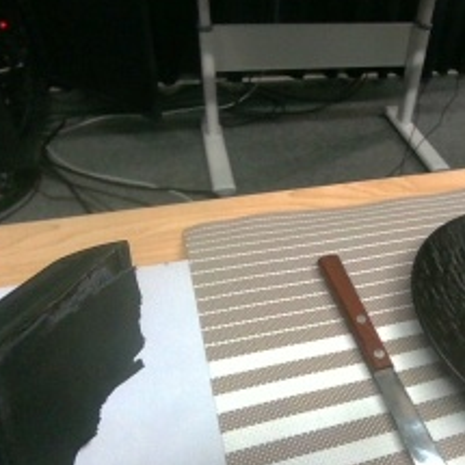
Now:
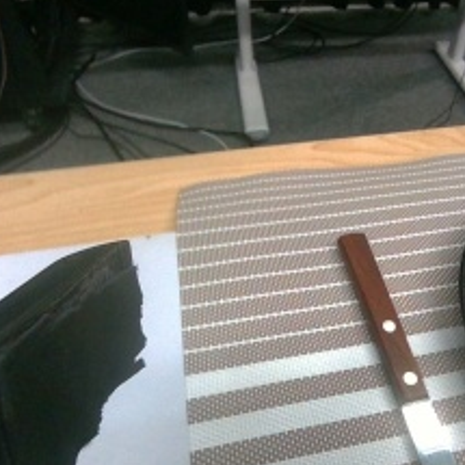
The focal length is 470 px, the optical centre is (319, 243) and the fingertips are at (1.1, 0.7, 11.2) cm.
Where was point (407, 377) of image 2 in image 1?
[376, 352]
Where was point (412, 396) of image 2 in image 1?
[381, 366]
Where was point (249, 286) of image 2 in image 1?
[251, 297]
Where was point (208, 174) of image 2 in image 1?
[206, 217]
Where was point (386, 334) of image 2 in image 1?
[359, 325]
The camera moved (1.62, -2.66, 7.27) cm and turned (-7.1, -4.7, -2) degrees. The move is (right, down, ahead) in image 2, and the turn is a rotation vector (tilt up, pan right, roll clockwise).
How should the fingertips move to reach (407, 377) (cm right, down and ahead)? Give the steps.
Match in image 1: (376, 352)
Lens distortion: small
Without the rotation = (376, 352) rotated by (7.1, 4.7, 2) degrees = (411, 296)
Shift in y = 296 - 377 = -81 px
Pixels from centre = 296 - 243 = 53 px
Depth = (focal length * move down - pixels from centre * move ahead) / shift = (470 * (-2.66) - 53 * 7.27) / (-81) = (-1250.2 - 385.31) / (-81) = -1635.51 / (-81) = 20.2 cm
Right of the camera = (x - centre x) * depth / focal length = (407 - 319) * 20.2 / 470 = 3.8 cm
Down from the camera = (y - centre y) * depth / focal length = (377 - 243) * 20.2 / 470 = 5.8 cm
From the fingertips = (right, down, depth) - fingertips = (3.8, 5.8, 20.2) - (1.1, 0.7, 11.2) = (2.7, 5.1, 9.0) cm
Between the fingers? no
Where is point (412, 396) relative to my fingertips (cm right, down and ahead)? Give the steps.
Match in image 1: (381, 366)
Lens distortion: small
Without the rotation = (381, 366) rotated by (7.1, 4.7, 2) degrees = (415, 309)
Shift in y = 309 - 396 = -87 px
Pixels from centre = 309 - 243 = 66 px
Depth = (focal length * move down - pixels from centre * move ahead) / shift = (470 * (-2.66) - 66 * 7.27) / (-87) = (-1250.2 - 479.82) / (-87) = -1730.02 / (-87) = 19.9 cm
Right of the camera = (x - centre x) * depth / focal length = (412 - 319) * 19.9 / 470 = 3.9 cm
Down from the camera = (y - centre y) * depth / focal length = (396 - 243) * 19.9 / 470 = 6.5 cm
From the fingertips = (right, down, depth) - fingertips = (3.9, 6.5, 19.9) - (1.1, 0.7, 11.2) = (2.8, 5.8, 8.7) cm
Between the fingers? no
